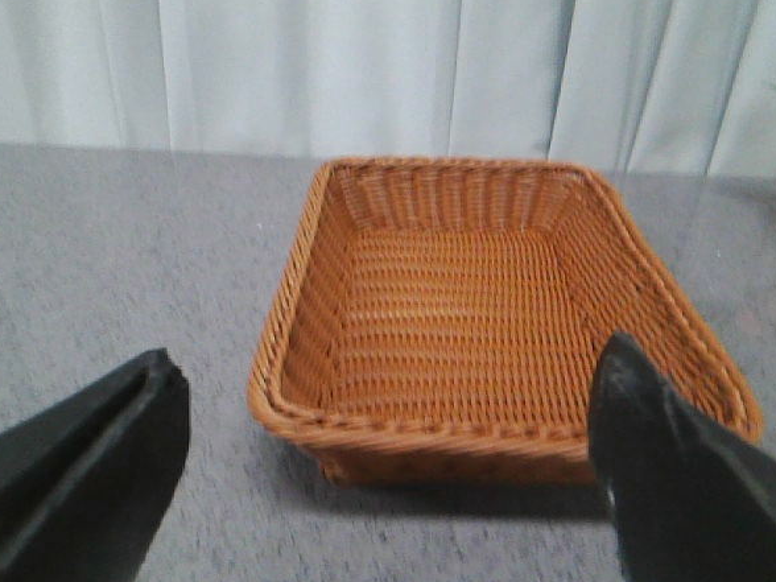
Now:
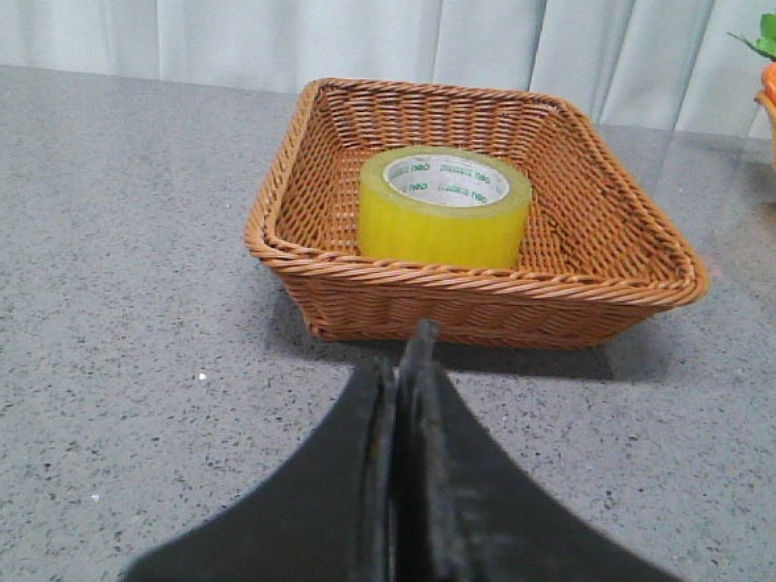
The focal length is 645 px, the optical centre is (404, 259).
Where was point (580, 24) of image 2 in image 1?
[601, 74]
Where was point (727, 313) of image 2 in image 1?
out of view
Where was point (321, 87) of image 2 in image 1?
[333, 170]
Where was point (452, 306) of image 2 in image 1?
[476, 462]
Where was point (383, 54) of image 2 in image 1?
[397, 114]
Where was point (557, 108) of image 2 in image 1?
[582, 178]
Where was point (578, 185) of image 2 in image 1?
[609, 273]
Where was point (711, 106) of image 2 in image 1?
[746, 148]
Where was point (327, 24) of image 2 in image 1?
[339, 87]
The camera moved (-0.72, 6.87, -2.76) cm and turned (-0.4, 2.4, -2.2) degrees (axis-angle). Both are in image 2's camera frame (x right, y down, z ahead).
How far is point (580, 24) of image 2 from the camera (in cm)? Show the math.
In image 1: (601, 74)
Lens distortion: small
Corrected for the turn = (601, 74) rotated by (0.4, -2.4, 2.2) degrees = (579, 78)
Parallax in y = 78 - 24 = 54 px
Pixels from centre = 78 - 259 = -181 px
Depth = (focal length * move down - pixels from centre * move ahead) / parallax = (645 * 6.87 - (-181) * (-2.76)) / 54 = (4431.15 - 499.56) / 54 = 3931.59 / 54 = 72.8 cm
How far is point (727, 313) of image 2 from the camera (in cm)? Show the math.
In image 1: out of view, so can't triangulate
Estimated depth ≈ 43.6 cm
